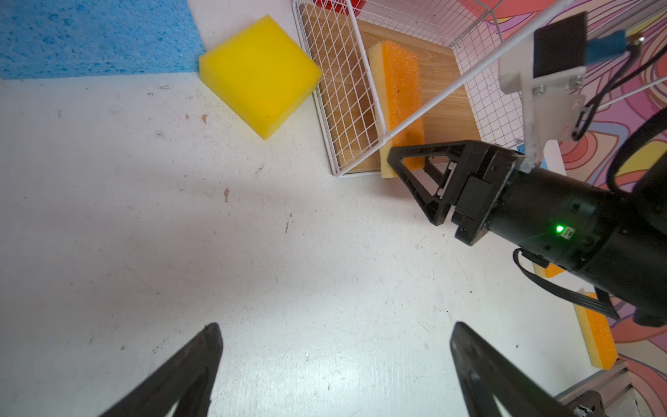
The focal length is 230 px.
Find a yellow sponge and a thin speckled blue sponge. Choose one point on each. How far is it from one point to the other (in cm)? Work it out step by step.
Yellow sponge: pixel (258, 71), depth: about 20.1 cm
Thin speckled blue sponge: pixel (61, 38), depth: about 15.2 cm
Offset across the image: about 11.3 cm
Depth offset = 20.1 - 15.2 = 4.9 cm
Straight-line distance = sqrt(offset across the image^2 + depth offset^2) = sqrt(11.3^2 + 4.9^2) = 12.3 cm
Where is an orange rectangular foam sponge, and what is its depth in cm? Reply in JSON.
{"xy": [394, 67], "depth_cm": 21.9}
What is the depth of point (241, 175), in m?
0.202
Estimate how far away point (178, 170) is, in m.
0.180
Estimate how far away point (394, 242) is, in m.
0.270
